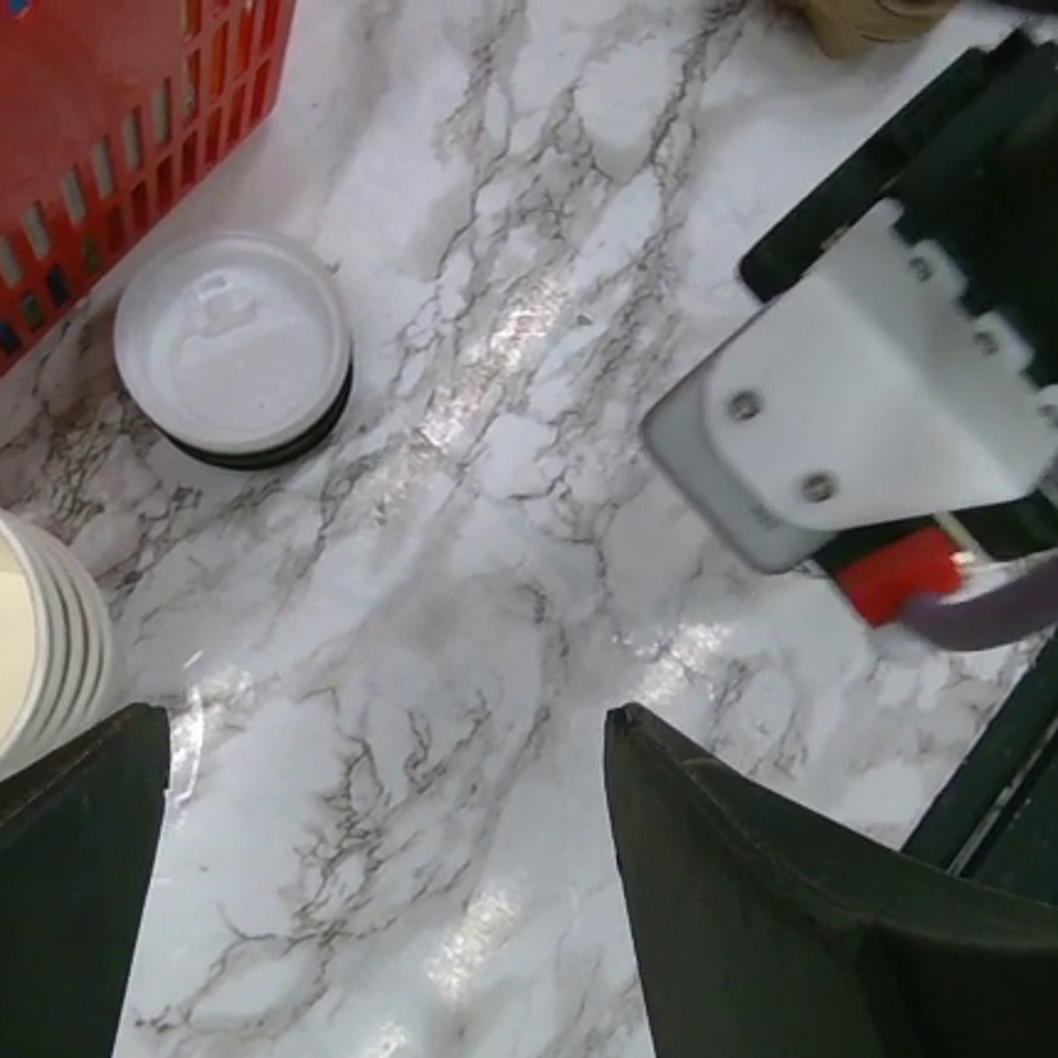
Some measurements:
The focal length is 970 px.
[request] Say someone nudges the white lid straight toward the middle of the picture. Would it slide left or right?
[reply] right
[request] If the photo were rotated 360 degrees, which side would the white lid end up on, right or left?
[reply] left
